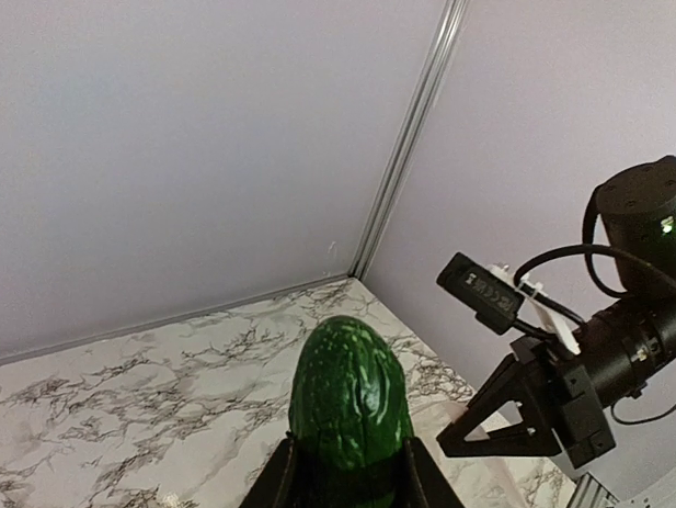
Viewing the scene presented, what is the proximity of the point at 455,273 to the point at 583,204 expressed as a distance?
0.479m

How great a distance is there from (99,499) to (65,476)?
2.30 inches

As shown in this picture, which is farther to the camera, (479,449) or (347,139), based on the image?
(347,139)

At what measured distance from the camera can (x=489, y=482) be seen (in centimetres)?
50.6

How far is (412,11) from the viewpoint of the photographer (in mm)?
584

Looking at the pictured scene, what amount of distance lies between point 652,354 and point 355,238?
0.744 meters

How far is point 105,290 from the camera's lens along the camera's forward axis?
20.67 inches

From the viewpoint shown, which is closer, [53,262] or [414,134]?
[53,262]

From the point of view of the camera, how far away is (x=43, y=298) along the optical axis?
1.476ft

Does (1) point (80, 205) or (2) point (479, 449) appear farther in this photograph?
(1) point (80, 205)

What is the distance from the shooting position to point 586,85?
1.585 feet

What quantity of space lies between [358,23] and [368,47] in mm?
52

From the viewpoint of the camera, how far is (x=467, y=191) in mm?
698

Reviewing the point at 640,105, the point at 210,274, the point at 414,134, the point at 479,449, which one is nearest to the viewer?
the point at 479,449

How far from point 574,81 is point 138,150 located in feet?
2.287

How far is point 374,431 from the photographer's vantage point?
7.6cm

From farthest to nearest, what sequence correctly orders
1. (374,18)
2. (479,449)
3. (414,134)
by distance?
(414,134) > (374,18) > (479,449)

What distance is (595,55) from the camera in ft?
1.500

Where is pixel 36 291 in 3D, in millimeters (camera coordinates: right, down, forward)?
(-463, 54, 437)

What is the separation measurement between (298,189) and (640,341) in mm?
602

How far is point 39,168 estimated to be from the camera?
36.3 centimetres

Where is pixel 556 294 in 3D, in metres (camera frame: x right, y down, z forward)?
(0.393, 0.072, 0.586)

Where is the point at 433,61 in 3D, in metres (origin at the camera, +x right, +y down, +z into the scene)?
(0.193, -0.395, 0.674)
